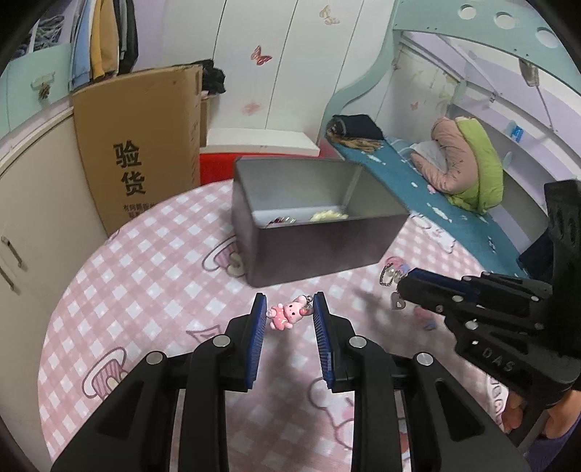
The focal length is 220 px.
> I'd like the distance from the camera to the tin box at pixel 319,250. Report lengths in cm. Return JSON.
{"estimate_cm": 17.3}
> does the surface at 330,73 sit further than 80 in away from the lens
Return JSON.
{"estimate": false}
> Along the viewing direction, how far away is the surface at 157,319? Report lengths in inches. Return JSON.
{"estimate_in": 5.7}
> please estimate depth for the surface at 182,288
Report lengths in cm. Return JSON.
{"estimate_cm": 16.8}
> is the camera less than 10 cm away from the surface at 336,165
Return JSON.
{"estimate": false}
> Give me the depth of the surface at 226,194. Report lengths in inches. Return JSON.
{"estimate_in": 10.3}
